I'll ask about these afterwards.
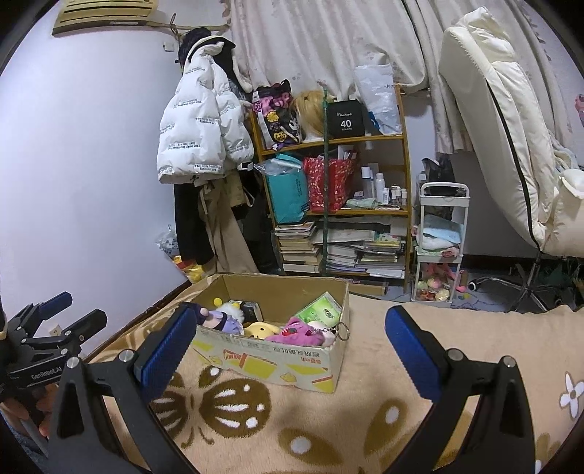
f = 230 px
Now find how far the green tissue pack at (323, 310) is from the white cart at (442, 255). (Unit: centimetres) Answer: 65
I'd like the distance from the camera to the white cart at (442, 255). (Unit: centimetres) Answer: 72
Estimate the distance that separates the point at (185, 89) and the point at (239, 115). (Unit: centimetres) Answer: 29
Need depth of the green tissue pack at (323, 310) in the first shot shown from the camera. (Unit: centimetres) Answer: 34
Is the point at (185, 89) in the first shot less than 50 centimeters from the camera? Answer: No.
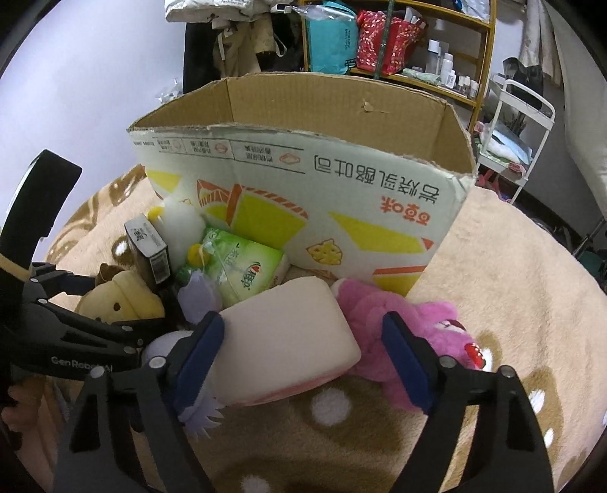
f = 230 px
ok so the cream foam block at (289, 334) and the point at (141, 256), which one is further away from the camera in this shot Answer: point at (141, 256)
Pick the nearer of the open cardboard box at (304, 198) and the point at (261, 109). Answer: open cardboard box at (304, 198)
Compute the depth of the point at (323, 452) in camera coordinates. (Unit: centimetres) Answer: 11
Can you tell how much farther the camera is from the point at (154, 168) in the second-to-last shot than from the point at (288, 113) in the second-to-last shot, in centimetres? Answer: 17
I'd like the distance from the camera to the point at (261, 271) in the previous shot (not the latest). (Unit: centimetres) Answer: 134
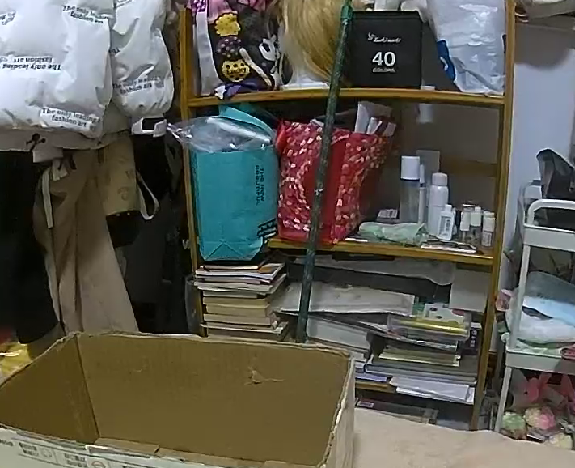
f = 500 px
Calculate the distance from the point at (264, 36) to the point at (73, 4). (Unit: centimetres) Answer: 43
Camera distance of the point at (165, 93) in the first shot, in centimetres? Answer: 107
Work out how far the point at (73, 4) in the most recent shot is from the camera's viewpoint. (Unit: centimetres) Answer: 83
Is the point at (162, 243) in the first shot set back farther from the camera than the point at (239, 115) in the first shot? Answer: Yes.
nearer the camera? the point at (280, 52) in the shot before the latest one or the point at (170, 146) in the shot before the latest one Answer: point at (170, 146) in the shot before the latest one
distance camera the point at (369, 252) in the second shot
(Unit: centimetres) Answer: 13
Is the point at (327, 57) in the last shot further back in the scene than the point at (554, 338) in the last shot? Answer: Yes.
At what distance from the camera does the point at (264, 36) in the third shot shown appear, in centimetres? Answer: 108
